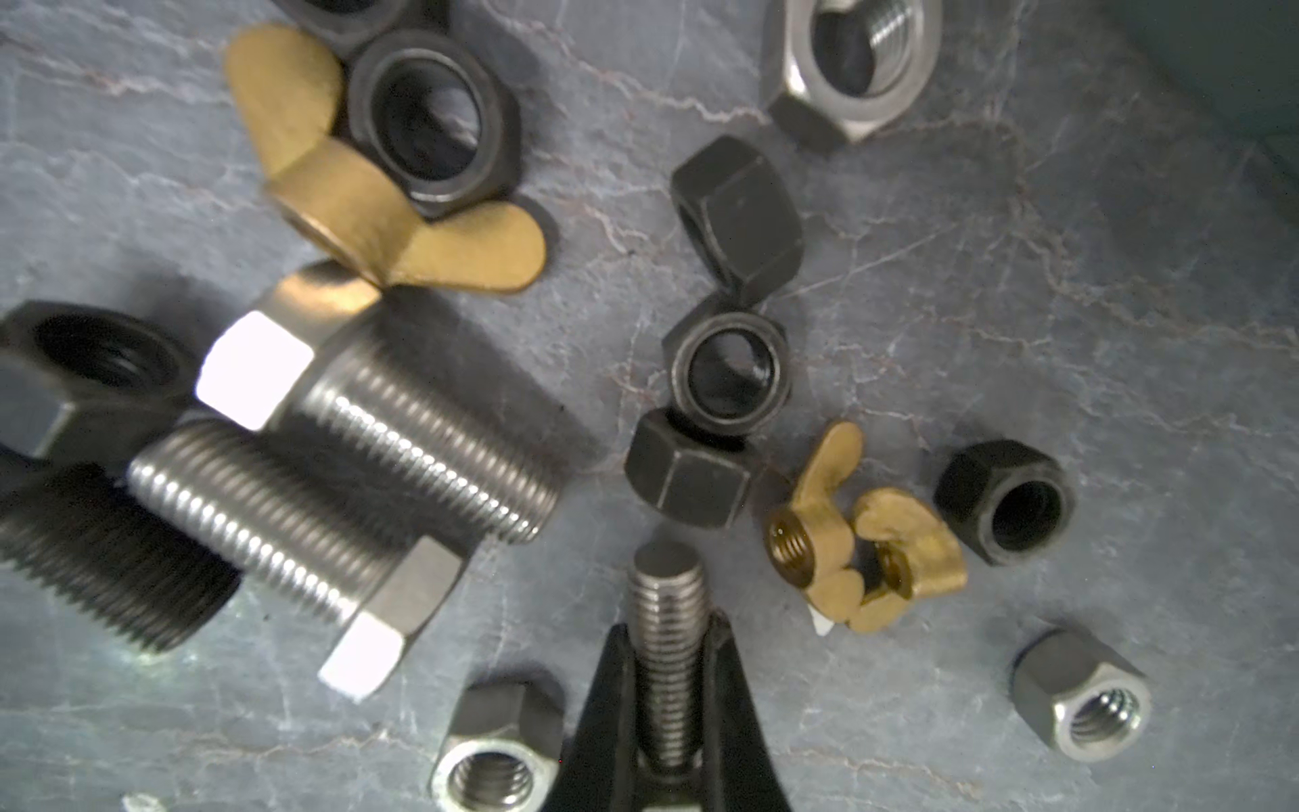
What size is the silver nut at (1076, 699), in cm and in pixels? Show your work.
Actual size: about 2.6 cm
Edges: (1043, 740), (1116, 652)
Apparent size = sqrt((1116 - 1043)^2 + (740 - 652)^2) = 114 px
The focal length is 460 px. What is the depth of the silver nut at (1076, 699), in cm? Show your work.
Depth = focal length * actual size / apparent size = 460 * 2.6 / 114 = 10.5 cm
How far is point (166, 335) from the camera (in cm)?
7.7
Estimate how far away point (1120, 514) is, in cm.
10.6
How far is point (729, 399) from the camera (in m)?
0.09
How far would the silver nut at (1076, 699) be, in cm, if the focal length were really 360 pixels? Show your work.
Depth = focal length * actual size / apparent size = 360 * 2.6 / 114 = 8.2 cm
